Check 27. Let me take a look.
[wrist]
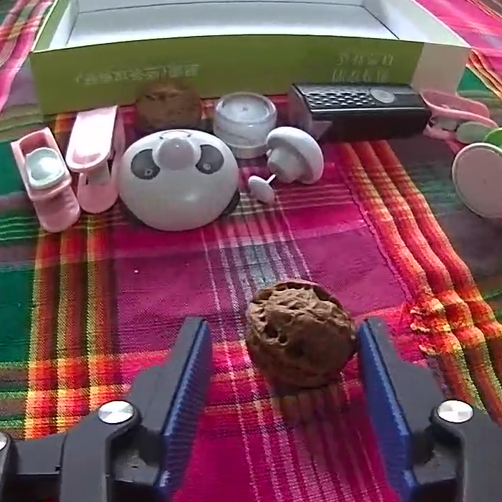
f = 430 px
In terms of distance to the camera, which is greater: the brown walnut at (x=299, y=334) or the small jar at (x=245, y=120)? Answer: small jar
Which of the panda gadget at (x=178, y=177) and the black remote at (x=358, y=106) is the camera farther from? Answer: black remote
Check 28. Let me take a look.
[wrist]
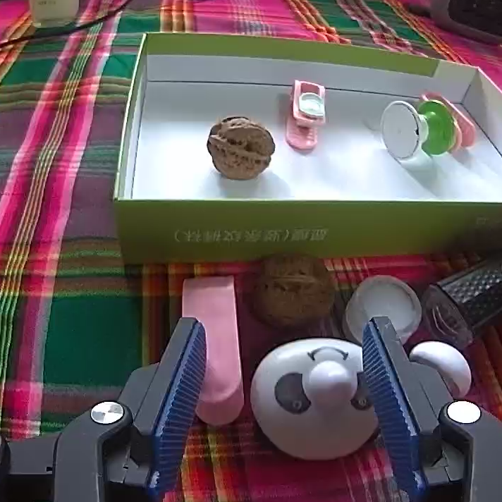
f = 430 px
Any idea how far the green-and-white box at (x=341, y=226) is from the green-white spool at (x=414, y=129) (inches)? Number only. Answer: 3.6
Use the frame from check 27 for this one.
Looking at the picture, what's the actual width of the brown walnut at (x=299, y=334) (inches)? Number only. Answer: 1.2
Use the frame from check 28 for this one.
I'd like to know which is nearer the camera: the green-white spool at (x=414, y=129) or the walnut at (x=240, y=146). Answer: walnut
